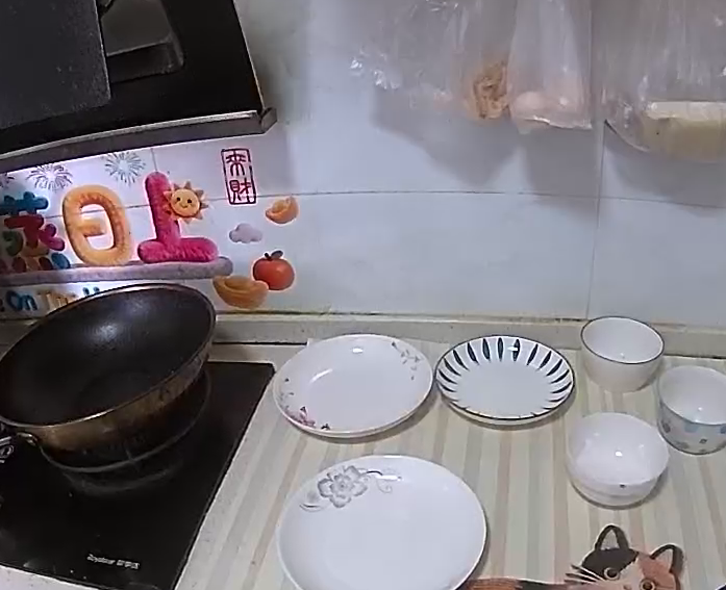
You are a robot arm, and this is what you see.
### Which of the spot at pixel (706, 223) and the spot at pixel (540, 66) is at the greater distance from the camera?
The spot at pixel (706, 223)

### Which of the spot at pixel (501, 251) and the spot at pixel (220, 16) is at the greater distance from the camera?
The spot at pixel (501, 251)

### Which of the spot at pixel (633, 158) and the spot at pixel (83, 5) is at the greater distance from the camera?
The spot at pixel (633, 158)

### I want to know how far the spot at pixel (478, 293) is from the camera.
Approx. 889 mm

### Find the real distance, not the image one, between the spot at pixel (540, 66) and the spot at pixel (478, 293).
Approx. 360 mm

